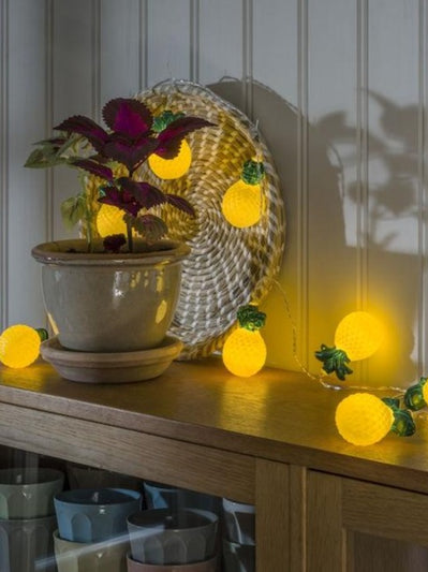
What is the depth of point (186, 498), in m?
1.88
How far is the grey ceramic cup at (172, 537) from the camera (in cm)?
190.4
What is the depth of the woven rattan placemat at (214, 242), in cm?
214.1
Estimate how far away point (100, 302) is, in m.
2.02
